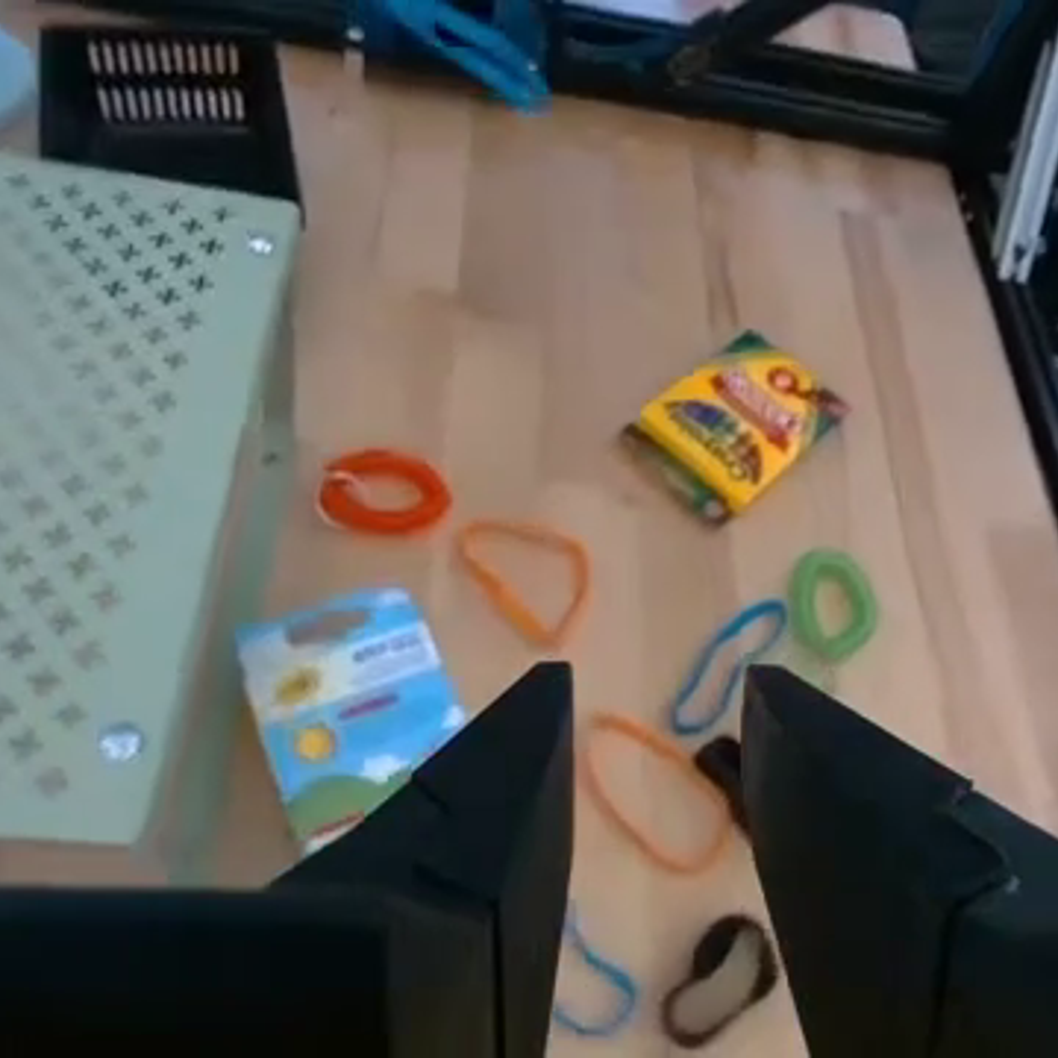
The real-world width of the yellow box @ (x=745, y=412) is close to 7 cm.
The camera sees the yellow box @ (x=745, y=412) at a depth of 48 cm.
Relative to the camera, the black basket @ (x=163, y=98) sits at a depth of 51 cm.
